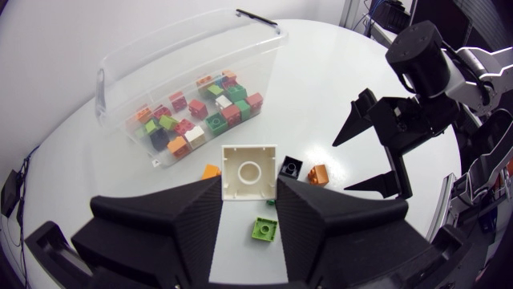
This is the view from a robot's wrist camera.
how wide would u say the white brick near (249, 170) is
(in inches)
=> Maybe 1.2 inches.
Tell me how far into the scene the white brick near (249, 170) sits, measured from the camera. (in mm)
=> It's about 107 millimeters away.
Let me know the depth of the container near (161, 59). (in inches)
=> I'd say 11.9 inches.
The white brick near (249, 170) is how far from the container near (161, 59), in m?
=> Somewhere around 0.306 meters.
